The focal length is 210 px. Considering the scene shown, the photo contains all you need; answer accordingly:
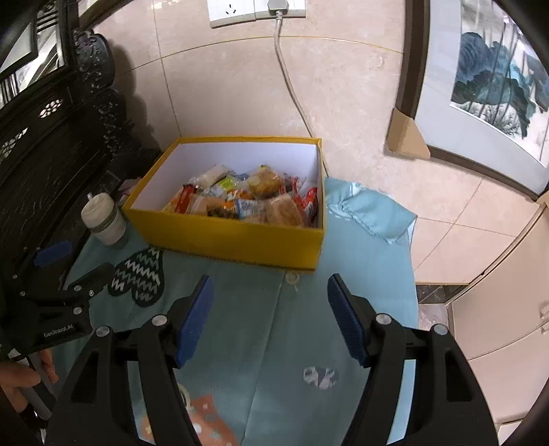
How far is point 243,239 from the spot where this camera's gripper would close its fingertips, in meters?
0.162

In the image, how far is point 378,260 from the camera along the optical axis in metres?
0.342

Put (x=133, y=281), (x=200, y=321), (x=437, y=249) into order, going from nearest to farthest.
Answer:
(x=200, y=321)
(x=133, y=281)
(x=437, y=249)

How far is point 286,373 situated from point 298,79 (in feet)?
1.557

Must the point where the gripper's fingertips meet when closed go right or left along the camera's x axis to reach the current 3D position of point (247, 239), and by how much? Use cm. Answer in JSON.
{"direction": "left", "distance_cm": 3.5}

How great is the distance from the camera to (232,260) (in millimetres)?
359

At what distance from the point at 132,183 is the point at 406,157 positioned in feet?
2.260

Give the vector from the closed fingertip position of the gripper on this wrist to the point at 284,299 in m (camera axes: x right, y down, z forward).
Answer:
(0.017, 0.079, 0.182)

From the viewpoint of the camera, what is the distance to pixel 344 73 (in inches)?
11.31

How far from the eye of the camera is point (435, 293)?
0.821 meters

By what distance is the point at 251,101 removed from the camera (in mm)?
367

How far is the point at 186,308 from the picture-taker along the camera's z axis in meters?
0.080

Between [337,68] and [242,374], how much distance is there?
508 mm

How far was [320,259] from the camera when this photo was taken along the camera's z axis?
0.353 metres

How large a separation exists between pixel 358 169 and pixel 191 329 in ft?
1.508

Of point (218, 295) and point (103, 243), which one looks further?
point (103, 243)

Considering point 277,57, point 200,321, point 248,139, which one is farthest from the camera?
point 248,139

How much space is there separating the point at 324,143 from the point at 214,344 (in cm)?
42.3

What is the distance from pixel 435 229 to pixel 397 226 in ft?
0.934

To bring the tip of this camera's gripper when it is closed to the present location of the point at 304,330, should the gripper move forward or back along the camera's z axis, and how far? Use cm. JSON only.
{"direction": "forward", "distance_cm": 14.7}

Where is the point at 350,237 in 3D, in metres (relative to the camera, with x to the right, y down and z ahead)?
(0.148, 0.025, 0.378)

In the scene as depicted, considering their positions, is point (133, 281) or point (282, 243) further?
point (133, 281)

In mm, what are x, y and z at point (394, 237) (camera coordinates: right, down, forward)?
(237, 26, 361)

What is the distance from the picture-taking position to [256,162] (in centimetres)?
45.0

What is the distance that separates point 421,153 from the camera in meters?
0.311

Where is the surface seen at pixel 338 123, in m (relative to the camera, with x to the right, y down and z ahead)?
(0.130, -0.198, 0.368)

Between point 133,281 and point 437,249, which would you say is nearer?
point 133,281
